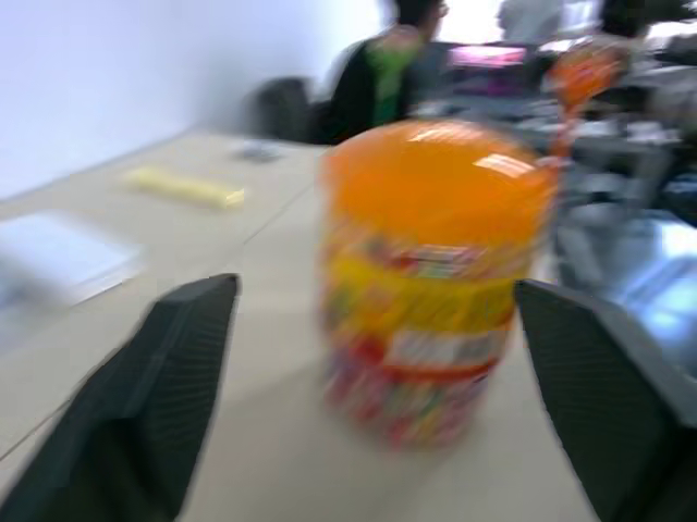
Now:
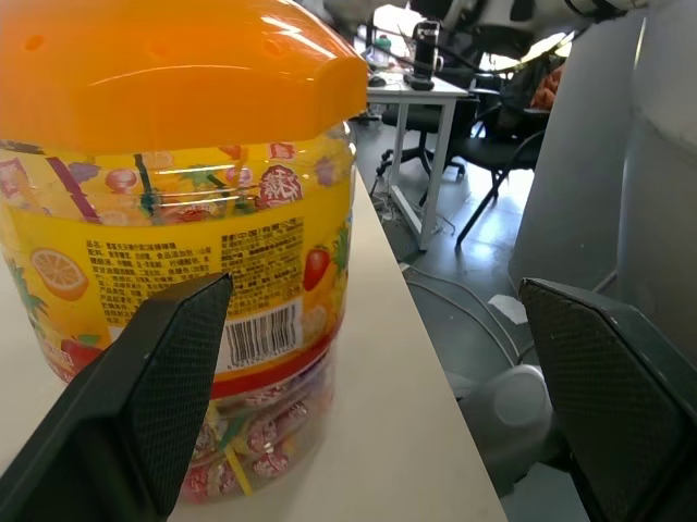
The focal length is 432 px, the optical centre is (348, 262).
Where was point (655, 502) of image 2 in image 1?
on the gripper
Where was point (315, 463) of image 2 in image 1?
[479, 434]
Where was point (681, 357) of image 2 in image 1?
on the gripper
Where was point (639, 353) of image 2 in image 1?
on the gripper
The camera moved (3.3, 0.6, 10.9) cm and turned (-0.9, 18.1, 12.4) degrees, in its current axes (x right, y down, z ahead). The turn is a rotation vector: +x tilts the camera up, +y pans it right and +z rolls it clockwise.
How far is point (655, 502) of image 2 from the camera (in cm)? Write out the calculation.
Same point in image 1: it moves with the camera, so can't triangulate
Depth: about 6.1 cm
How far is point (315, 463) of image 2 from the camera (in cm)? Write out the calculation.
Same point in image 1: (479, 434)
Lens distortion: small
With the camera's turn undone = (479, 434) rotated by (0.9, -18.1, -12.4) degrees = (370, 401)
Parallax in y = 401 - 463 = -62 px
Pixels from centre = 401 - 262 = 139 px
Depth = (focal length * move down - pixels from centre * move ahead) / parallax = (432 * 0.6 - 139 * 10.9) / (-62) = (259.2 - 1515.1) / (-62) = -1255.9 / (-62) = 20.3 cm
